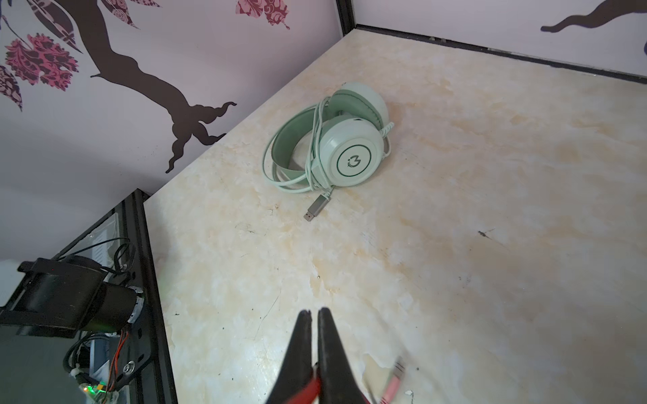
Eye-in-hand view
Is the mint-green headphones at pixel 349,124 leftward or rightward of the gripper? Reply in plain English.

With respect to the fingers, the mint-green headphones at pixel 349,124 is located on the right.

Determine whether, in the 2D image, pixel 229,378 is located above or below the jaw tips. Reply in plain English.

In the 2D image, pixel 229,378 is below the jaw tips.

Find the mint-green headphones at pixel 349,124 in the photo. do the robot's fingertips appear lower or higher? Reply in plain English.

The robot's fingertips are lower in the photo.

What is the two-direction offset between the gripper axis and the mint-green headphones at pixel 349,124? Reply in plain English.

In the tool frame, pointing the fingers straight at the mint-green headphones at pixel 349,124 calls for a shift of 5.0 centimetres right and 2.7 centimetres up.

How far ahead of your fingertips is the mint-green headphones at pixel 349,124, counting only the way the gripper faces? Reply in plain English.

For the fingertips to be even with the mint-green headphones at pixel 349,124, the arm must advance 24.3 centimetres.

